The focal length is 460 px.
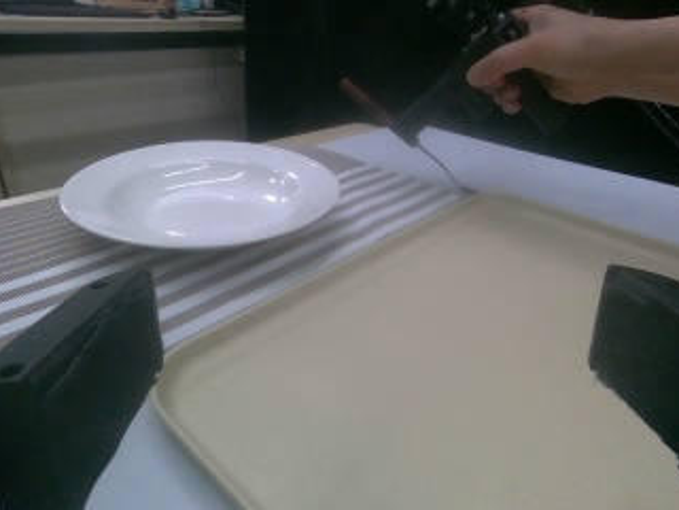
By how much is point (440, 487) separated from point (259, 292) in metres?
0.163

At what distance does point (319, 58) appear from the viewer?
149.8 centimetres

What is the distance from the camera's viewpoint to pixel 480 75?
1.268 feet

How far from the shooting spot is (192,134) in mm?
1733

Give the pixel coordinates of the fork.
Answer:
(370, 103)

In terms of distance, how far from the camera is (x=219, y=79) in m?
1.730

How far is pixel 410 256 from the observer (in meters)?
0.352

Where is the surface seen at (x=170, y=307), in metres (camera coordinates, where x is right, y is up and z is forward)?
(-0.104, -0.032, 0.282)

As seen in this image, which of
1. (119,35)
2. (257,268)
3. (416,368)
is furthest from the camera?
(119,35)

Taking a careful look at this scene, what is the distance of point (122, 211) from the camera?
354 mm

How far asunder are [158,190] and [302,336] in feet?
0.728

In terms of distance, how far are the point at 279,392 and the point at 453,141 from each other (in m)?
0.516

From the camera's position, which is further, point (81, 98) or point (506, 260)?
point (81, 98)

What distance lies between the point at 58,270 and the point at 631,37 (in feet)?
1.433

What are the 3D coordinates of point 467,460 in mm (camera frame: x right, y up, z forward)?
(56, -90, 202)

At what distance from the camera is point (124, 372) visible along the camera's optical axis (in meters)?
0.076

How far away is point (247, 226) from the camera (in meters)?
0.372

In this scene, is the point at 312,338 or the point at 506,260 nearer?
the point at 312,338
